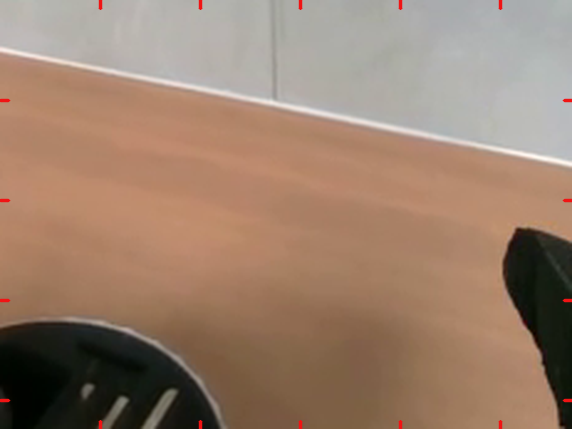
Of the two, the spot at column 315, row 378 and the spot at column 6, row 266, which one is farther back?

the spot at column 6, row 266

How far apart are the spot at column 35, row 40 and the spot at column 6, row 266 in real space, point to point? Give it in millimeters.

approximately 284 millimeters

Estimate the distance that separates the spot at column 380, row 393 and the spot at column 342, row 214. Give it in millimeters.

approximately 172 millimeters

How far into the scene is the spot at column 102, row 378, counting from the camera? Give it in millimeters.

approximately 307 millimeters

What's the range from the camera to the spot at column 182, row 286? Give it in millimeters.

approximately 632 millimeters

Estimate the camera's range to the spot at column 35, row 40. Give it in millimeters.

approximately 824 millimeters

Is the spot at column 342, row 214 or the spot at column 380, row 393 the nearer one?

the spot at column 380, row 393

